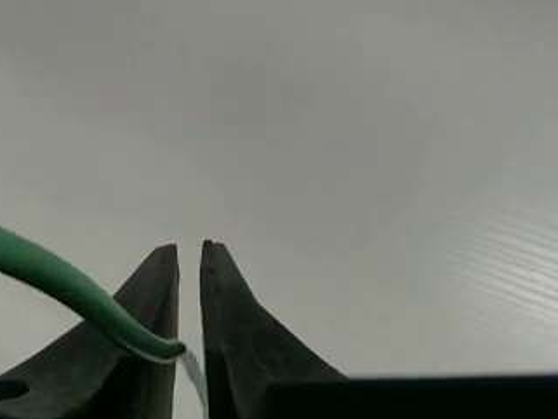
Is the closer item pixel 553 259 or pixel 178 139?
pixel 553 259

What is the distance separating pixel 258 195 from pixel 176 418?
12.6cm

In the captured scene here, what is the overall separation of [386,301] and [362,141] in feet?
0.29

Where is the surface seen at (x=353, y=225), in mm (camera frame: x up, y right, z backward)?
(-8, 38, -368)

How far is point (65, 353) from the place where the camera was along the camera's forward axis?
0.09 metres

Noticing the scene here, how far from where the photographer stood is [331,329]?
0.35m

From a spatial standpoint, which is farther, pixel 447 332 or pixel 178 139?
pixel 178 139

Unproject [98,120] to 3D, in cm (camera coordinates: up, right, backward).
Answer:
(5.6, -11.4, -42.4)

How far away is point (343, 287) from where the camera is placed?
35.9 centimetres

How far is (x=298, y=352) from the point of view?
92 millimetres

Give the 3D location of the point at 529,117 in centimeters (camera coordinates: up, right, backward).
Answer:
(4.8, 12.8, -36.5)

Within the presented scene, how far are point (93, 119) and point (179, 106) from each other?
0.193 ft

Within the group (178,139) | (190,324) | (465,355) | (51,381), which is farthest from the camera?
(178,139)

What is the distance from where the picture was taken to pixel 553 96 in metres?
0.36

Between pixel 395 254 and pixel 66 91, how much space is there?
0.768 feet

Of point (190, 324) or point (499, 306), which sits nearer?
point (499, 306)

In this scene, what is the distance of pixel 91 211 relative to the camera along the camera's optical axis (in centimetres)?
40.5

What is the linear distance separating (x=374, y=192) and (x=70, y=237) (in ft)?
0.59

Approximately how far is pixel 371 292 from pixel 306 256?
3.8 centimetres

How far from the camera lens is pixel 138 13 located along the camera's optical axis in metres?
0.44

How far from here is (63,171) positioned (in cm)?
41.8

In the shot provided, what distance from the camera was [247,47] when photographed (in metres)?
0.42

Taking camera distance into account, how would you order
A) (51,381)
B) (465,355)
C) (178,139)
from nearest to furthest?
(51,381), (465,355), (178,139)
